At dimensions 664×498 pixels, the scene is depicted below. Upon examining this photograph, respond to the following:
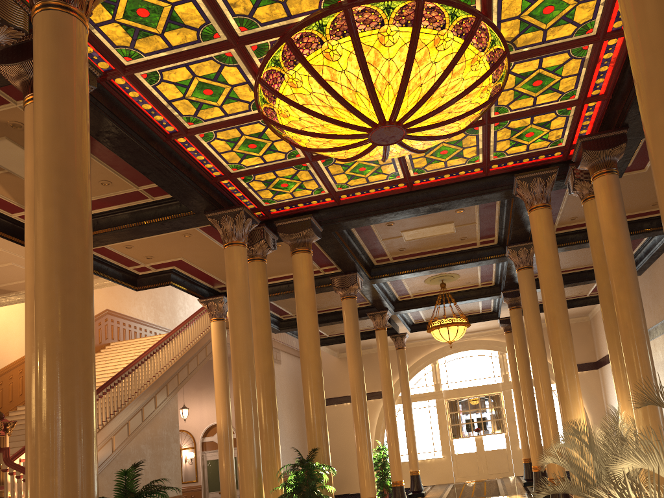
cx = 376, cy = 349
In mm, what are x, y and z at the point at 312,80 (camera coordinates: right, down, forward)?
(-703, -2811, 5884)

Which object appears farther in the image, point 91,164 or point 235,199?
point 235,199

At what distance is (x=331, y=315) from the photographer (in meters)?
17.5

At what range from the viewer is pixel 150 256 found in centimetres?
1113

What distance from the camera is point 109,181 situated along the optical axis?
26.6 feet

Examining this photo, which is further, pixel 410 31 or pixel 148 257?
pixel 148 257

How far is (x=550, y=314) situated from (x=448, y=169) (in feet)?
9.22

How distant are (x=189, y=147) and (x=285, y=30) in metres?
2.51

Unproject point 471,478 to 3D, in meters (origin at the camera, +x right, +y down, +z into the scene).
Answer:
(4.11, 5.51, 24.00)

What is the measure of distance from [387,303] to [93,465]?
498 inches

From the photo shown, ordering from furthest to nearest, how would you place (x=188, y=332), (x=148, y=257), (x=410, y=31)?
(x=188, y=332) → (x=148, y=257) → (x=410, y=31)

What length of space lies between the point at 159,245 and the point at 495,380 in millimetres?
16940

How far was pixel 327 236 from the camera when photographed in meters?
10.4

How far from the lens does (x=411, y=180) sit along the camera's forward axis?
909cm

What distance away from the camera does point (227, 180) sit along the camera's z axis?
27.8 ft

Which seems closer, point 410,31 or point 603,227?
point 410,31

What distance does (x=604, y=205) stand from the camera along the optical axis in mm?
7811

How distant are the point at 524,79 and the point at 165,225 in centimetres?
579

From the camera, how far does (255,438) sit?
835 cm

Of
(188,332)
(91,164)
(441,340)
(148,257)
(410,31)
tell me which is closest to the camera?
(410,31)

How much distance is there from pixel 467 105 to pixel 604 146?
2.39 metres

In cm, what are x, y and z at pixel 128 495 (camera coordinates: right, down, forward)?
(-185, 109, 423)

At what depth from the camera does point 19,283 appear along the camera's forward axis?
39.3 ft
